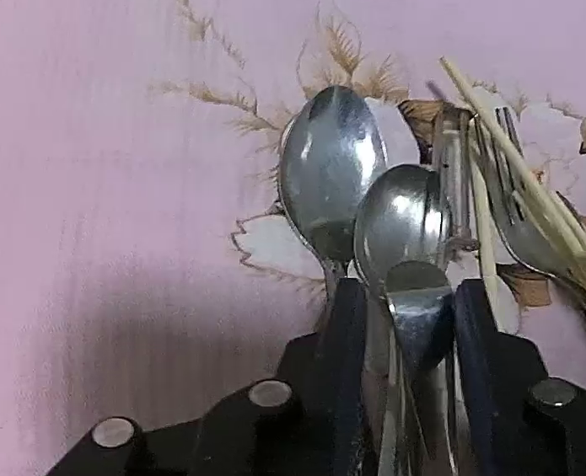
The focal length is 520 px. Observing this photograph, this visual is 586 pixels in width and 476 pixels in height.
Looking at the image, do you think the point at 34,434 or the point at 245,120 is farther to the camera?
the point at 245,120

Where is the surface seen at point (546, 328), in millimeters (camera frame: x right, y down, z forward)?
(84, 33, 159)

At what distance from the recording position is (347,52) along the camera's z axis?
0.193 meters

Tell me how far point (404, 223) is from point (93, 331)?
0.296 ft

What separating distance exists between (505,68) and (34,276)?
0.204m

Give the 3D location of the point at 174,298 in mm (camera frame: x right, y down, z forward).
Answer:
(-33, 17, 142)

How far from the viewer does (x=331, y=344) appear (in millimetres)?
98

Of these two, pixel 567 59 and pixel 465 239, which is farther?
pixel 567 59

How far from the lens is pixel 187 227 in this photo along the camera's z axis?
151 millimetres

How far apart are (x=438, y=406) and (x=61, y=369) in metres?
0.097

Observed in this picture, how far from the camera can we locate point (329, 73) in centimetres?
18.7

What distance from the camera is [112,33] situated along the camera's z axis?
17.1 cm

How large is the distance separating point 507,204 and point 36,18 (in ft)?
0.619

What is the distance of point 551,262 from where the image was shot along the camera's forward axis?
171 millimetres

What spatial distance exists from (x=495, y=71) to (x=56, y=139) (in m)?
0.180

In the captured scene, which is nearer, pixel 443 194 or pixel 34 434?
pixel 34 434

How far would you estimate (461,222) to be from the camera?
0.562ft

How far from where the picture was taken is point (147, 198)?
152 mm

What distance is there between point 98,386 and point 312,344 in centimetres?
6.5

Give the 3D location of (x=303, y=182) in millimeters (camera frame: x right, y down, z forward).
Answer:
(3, -17, 156)

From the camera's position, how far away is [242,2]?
0.627 ft

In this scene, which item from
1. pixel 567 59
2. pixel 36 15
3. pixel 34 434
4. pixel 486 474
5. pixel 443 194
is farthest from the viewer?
pixel 567 59

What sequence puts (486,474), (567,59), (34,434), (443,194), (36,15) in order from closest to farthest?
(486,474) < (34,434) < (443,194) < (36,15) < (567,59)
